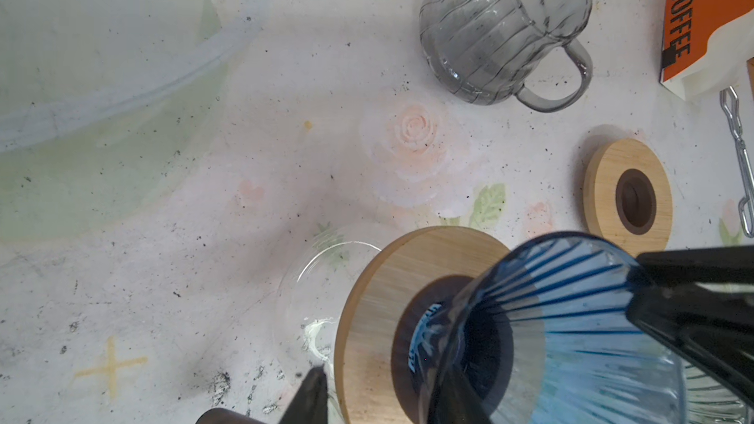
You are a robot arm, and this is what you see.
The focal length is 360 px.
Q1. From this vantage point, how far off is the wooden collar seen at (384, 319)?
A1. 13.9 centimeters

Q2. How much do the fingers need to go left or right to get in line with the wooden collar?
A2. 0.1 centimeters to the right

